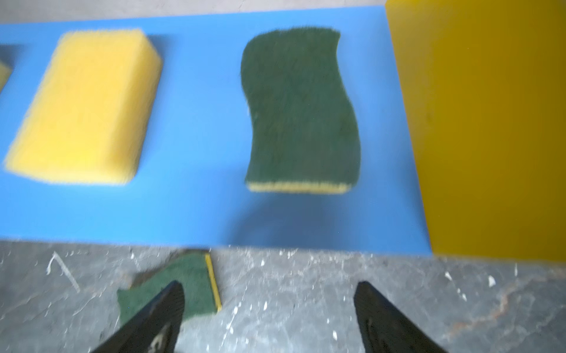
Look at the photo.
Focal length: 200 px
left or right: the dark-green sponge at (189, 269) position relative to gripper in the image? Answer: left
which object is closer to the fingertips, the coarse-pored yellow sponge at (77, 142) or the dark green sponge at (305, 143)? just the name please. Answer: the dark green sponge
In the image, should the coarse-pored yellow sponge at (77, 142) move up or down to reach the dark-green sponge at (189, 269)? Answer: down
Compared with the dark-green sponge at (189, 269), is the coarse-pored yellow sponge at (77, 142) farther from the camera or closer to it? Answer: closer
